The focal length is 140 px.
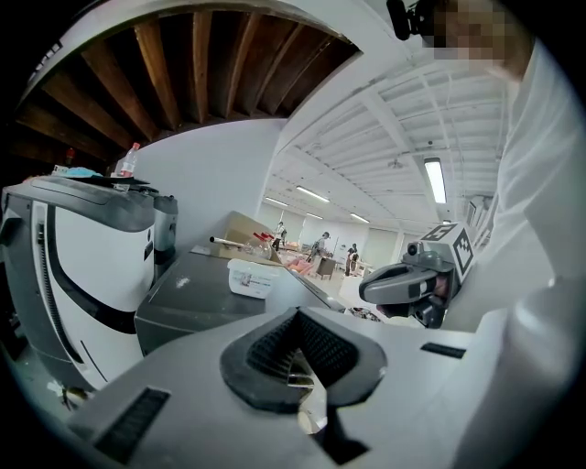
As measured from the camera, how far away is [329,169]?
280.3cm

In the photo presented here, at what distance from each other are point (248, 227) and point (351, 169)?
2.347m

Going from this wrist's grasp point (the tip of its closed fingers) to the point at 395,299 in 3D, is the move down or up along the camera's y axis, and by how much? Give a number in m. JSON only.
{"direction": "down", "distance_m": 0.026}

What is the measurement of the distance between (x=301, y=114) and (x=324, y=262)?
400.3cm

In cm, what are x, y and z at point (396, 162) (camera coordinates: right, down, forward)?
(127.5, -92.4, 139.5)

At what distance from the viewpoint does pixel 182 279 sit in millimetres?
363

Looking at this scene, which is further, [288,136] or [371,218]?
[371,218]

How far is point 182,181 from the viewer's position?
3.763 ft

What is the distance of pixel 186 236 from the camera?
1266 mm

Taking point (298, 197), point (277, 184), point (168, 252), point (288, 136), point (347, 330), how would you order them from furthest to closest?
1. point (298, 197)
2. point (277, 184)
3. point (288, 136)
4. point (168, 252)
5. point (347, 330)

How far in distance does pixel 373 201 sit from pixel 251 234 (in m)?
3.547

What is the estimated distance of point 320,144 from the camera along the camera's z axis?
2073 mm

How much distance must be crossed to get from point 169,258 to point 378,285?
143.6 centimetres

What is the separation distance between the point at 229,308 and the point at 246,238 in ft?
4.190

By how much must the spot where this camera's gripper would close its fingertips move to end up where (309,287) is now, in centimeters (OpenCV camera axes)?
(6.1, 20.1, 54.5)

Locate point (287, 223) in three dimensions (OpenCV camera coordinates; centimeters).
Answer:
(-31.1, -45.9, 538.7)

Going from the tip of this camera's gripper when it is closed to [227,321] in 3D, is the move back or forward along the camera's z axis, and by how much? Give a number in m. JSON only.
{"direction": "forward", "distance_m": 0.168}

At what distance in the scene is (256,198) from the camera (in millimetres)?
1673

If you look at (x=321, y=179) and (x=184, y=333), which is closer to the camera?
(x=184, y=333)

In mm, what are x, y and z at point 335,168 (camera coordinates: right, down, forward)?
(867, -1447, 2718)

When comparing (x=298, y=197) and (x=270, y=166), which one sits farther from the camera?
(x=298, y=197)

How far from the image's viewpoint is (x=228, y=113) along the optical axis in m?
1.105

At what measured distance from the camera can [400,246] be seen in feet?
14.364

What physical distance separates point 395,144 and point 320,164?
151.3 centimetres

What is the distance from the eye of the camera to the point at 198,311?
0.266 metres

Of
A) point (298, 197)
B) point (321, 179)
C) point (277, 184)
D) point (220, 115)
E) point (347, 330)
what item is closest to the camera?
point (347, 330)

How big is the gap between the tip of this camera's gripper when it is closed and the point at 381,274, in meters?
0.149
